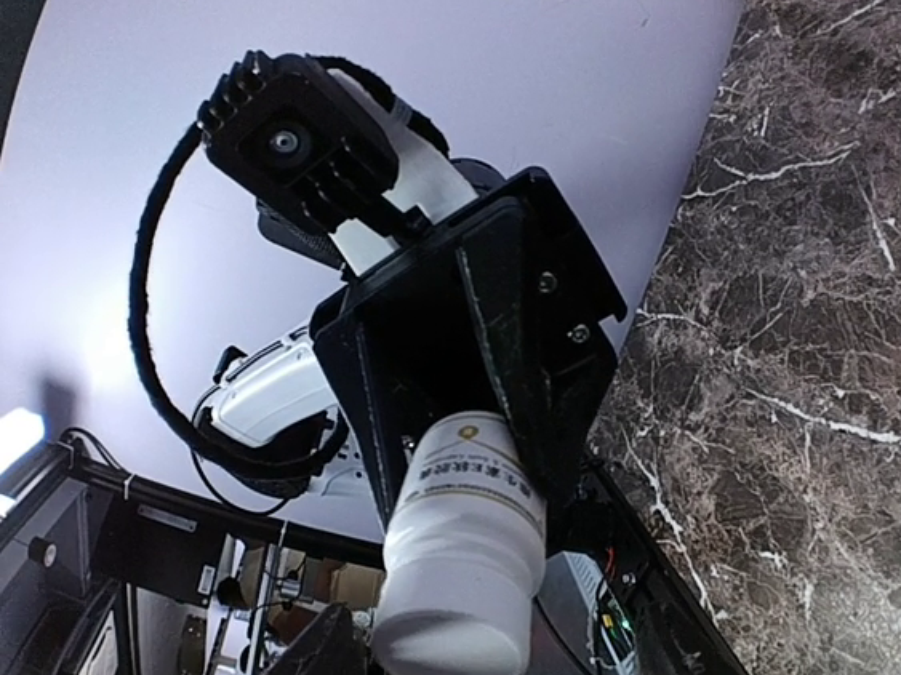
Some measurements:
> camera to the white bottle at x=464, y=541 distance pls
9.5 centimetres.
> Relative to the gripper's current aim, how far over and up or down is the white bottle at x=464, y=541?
Left by 0.6 centimetres / up by 1.5 centimetres.
